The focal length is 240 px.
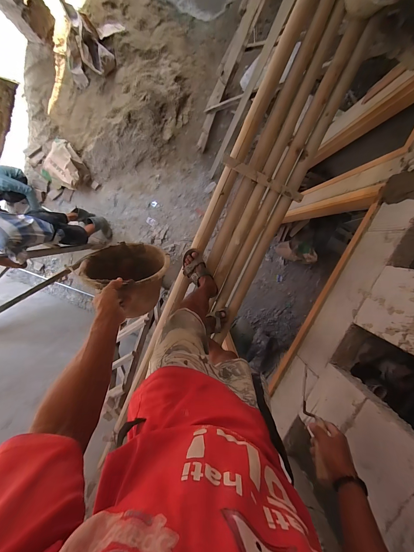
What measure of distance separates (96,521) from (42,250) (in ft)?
7.942

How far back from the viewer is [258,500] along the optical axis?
262 millimetres

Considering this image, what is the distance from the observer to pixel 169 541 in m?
0.176

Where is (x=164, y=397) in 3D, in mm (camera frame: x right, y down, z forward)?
(-88, 249, 498)

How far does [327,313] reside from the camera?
1002 mm

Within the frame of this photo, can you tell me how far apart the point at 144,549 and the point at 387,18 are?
1.975m

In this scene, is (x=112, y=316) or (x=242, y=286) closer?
(x=112, y=316)

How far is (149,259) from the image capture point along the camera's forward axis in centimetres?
82.8

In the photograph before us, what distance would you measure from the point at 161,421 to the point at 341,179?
5.424 feet

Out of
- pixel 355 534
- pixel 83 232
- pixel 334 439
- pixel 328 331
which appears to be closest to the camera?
pixel 355 534

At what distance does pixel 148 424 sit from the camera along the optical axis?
43.6cm

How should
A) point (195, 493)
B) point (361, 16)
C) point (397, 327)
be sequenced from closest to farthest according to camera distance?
1. point (195, 493)
2. point (397, 327)
3. point (361, 16)

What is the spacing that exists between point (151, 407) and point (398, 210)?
3.473 feet

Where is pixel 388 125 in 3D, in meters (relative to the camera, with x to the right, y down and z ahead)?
(1.167, -0.968, 1.568)

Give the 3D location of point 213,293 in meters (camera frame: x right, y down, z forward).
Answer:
(0.031, 0.084, 1.187)

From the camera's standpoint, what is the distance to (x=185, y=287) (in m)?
1.223

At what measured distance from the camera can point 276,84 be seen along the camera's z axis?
43.42 inches

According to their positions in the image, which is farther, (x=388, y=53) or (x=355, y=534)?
(x=388, y=53)

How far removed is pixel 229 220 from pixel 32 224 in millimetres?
1704

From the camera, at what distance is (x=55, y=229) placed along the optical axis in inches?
86.07

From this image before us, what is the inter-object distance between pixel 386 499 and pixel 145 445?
56.5 cm

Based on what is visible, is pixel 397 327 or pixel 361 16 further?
pixel 361 16

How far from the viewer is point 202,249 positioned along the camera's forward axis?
1196mm
